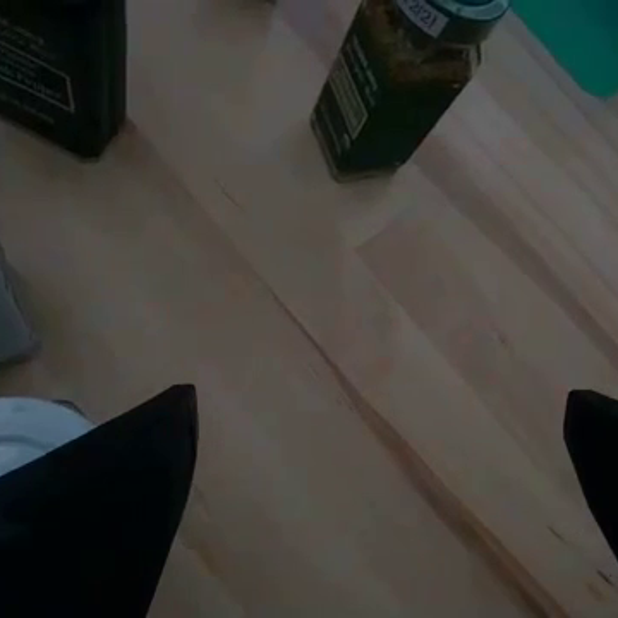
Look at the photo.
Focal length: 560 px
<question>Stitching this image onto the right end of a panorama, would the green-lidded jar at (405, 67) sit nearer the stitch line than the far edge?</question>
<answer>No.</answer>
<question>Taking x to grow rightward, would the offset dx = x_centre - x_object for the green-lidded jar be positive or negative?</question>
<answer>Negative.</answer>
